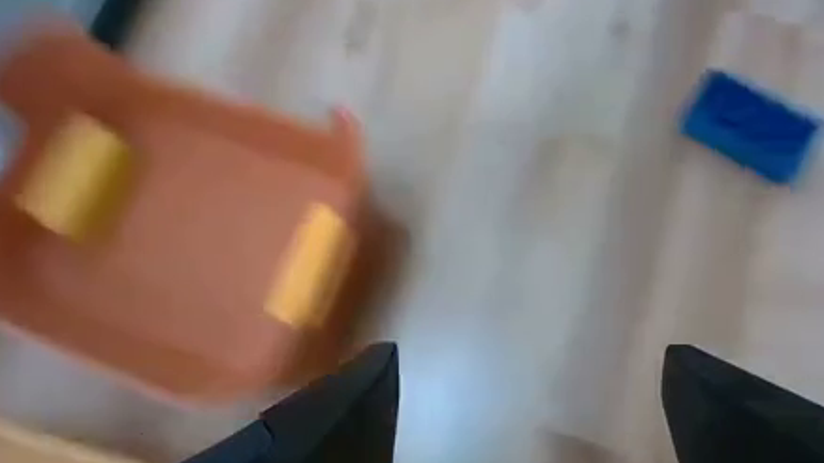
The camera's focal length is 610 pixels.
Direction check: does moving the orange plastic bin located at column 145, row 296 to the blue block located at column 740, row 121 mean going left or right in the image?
right

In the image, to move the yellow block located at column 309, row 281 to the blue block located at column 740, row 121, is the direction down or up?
up

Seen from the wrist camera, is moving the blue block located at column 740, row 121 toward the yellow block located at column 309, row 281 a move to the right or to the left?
left

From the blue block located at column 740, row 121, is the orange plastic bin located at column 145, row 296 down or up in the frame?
down

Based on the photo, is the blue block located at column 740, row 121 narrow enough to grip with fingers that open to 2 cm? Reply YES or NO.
NO

